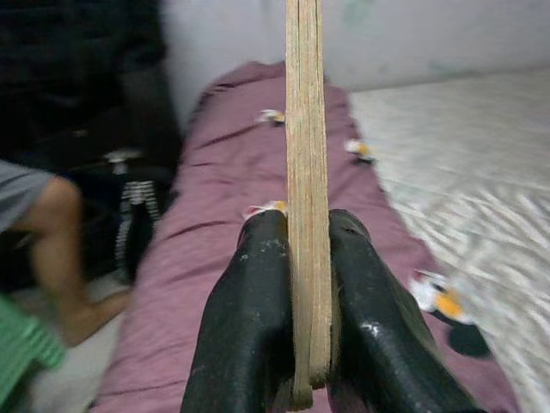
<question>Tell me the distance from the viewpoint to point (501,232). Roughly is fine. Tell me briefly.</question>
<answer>58 centimeters.</answer>
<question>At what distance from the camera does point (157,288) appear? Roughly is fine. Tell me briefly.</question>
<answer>55 centimeters from the camera.</answer>
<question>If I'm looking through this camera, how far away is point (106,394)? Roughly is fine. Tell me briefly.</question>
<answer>Roughly 42 centimeters from the viewpoint.</answer>
